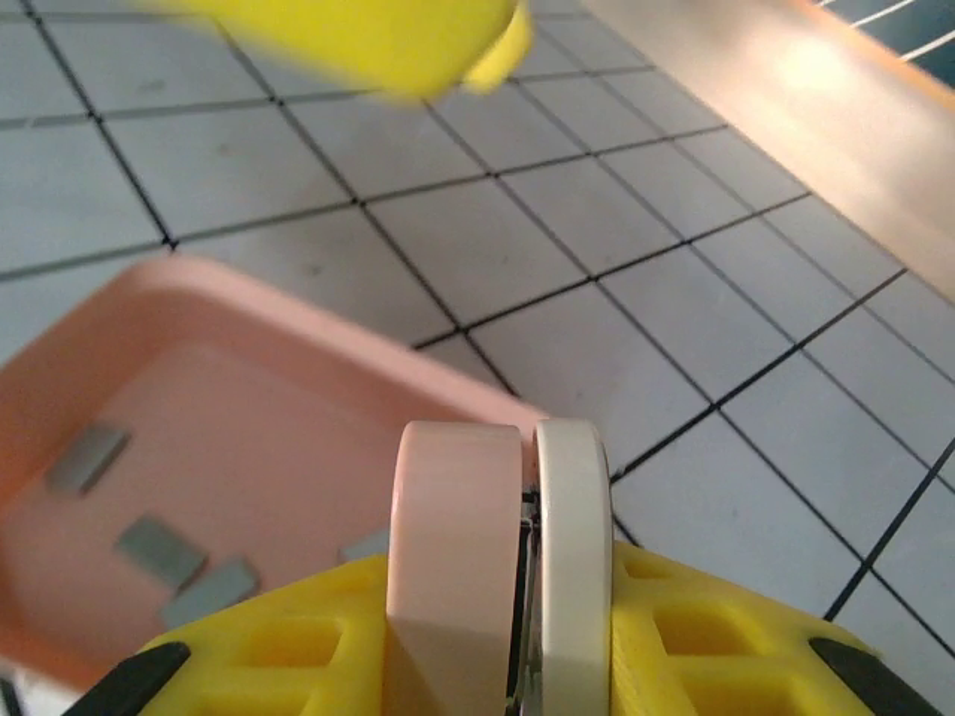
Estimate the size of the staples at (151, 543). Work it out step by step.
Real size ≈ 2.7 cm
Edges: (130, 526), (192, 577)
Size in pixels = sqrt((192 - 130)^2 + (577 - 526)^2) = 80 px
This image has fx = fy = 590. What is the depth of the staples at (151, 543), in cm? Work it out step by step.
Depth = focal length * real size / size in pixels = 590 * 2.7 / 80 = 19.9 cm
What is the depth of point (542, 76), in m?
0.495
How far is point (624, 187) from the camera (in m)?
0.424
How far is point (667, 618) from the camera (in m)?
0.069
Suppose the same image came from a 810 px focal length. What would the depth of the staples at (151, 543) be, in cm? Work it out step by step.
Depth = focal length * real size / size in pixels = 810 * 2.7 / 80 = 27.3 cm
